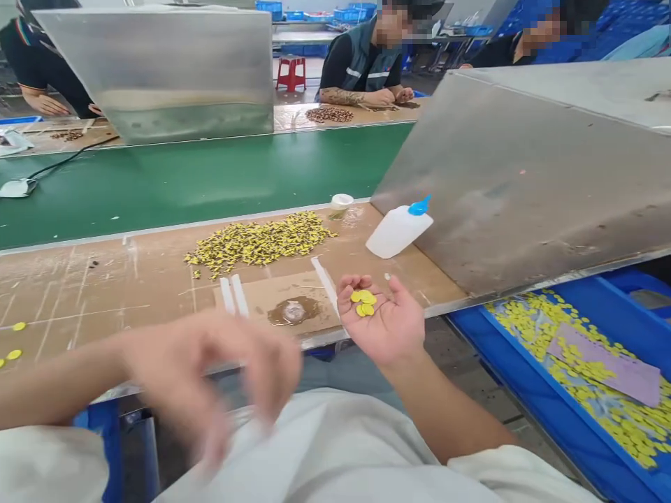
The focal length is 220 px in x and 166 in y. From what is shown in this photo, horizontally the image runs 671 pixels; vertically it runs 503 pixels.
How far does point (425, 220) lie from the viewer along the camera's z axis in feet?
1.464

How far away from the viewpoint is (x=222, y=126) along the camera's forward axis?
0.775 meters

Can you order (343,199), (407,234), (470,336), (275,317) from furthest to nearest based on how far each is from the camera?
1. (470,336)
2. (343,199)
3. (407,234)
4. (275,317)

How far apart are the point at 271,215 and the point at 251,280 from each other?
250 mm

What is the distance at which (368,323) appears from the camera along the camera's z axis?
290 millimetres

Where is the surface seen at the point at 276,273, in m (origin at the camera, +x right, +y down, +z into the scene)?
(-0.127, 0.064, 0.453)

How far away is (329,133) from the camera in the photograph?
104.4 centimetres

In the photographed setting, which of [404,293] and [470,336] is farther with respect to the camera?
[470,336]

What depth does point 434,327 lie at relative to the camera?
1.277m

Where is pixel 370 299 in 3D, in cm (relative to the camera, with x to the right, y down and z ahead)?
(4.2, 8.3, 30.8)

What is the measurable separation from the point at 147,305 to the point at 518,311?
3.365 feet

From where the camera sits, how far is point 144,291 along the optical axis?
0.366 m

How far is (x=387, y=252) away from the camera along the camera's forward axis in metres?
0.535

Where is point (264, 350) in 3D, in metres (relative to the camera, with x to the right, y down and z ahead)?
(-0.041, 0.075, 0.120)

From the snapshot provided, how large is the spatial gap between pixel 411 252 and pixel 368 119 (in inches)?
40.35

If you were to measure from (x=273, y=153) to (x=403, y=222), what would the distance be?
76.5 centimetres

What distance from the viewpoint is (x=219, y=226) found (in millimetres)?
507

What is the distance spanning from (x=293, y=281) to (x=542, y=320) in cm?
80.9

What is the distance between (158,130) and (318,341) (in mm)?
1034

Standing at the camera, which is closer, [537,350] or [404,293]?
[404,293]

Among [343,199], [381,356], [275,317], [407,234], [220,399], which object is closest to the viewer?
[220,399]

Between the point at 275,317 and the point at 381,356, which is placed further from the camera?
the point at 275,317

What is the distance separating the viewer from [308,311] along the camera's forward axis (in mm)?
419
